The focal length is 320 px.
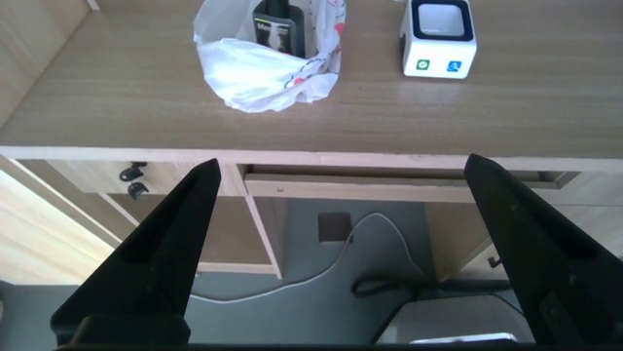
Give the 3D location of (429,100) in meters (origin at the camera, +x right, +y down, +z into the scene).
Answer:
(0.167, -0.117, 0.461)

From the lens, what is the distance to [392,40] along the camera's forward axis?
1.771 ft

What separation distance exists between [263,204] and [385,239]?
0.558 m

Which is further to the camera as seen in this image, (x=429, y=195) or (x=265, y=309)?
(x=265, y=309)

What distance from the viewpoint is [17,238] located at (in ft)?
2.209

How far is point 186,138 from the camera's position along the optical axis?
0.422 metres

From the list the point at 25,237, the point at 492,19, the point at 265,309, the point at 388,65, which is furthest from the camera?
the point at 265,309

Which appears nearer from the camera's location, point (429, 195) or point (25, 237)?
point (429, 195)

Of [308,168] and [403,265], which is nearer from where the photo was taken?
[308,168]

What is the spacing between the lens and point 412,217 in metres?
1.119

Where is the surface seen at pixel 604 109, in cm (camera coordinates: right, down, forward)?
(41.0, -10.3, 45.3)

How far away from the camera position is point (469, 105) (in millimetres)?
456

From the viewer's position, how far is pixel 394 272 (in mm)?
1019

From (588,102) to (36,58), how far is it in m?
0.818

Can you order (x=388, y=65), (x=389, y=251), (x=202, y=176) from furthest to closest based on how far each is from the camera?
1. (x=389, y=251)
2. (x=388, y=65)
3. (x=202, y=176)

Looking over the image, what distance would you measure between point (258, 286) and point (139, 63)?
0.725 m

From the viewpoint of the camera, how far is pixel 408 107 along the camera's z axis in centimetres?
45.3

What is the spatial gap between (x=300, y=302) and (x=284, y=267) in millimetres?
121

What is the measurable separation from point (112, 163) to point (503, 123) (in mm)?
550

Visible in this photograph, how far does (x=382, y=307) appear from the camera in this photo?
3.158 feet

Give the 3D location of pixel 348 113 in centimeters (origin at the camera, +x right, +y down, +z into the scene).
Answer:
(4.8, -9.5, 44.7)

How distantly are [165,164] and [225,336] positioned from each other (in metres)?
0.676

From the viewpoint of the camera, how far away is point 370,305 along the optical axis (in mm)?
967
